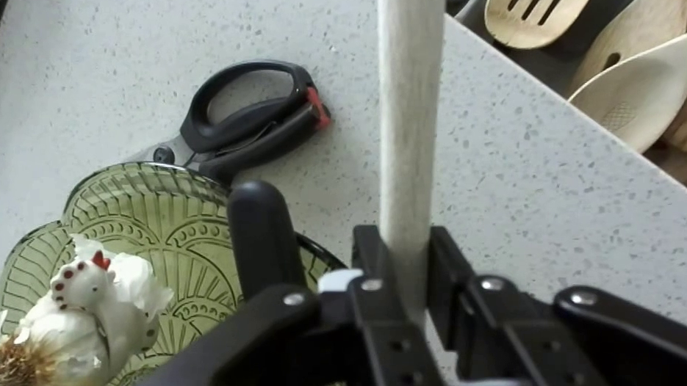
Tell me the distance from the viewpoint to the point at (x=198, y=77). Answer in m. 0.383 meters
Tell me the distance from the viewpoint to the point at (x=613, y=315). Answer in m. 0.118 meters
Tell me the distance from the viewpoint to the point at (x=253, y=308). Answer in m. 0.116 meters
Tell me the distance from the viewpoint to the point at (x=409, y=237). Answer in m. 0.153 meters
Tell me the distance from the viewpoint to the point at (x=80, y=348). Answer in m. 0.233 meters
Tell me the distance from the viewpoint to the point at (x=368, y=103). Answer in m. 0.339 meters
